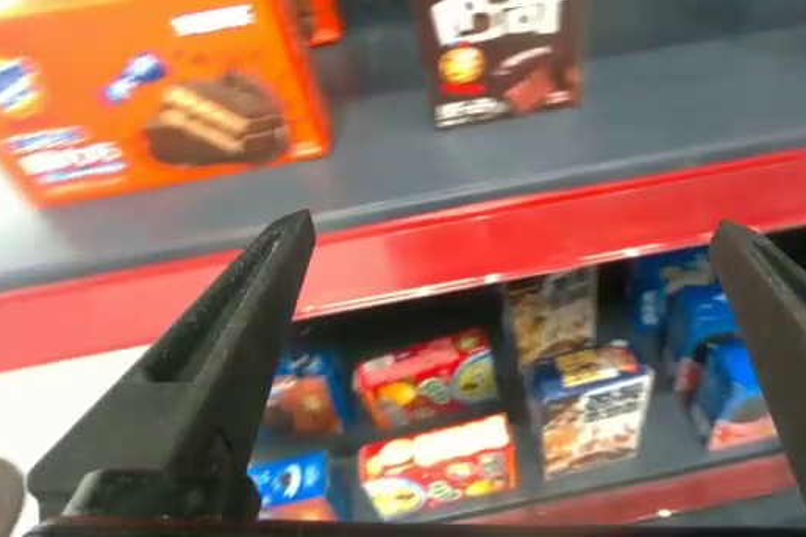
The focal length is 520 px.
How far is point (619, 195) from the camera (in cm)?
26.0
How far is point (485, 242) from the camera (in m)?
0.261
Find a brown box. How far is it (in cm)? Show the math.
Pixel: (500, 46)
Endpoints: (424, 52), (583, 52)
Span in the image = 583 - 424 = 159 px
Actual span ≈ 9.1 cm
Depth = focal length · actual span / span in the image = 520 · 9.1 / 159 = 29.8 cm
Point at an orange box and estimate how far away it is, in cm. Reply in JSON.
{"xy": [150, 91], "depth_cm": 26.0}
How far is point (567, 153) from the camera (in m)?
0.278
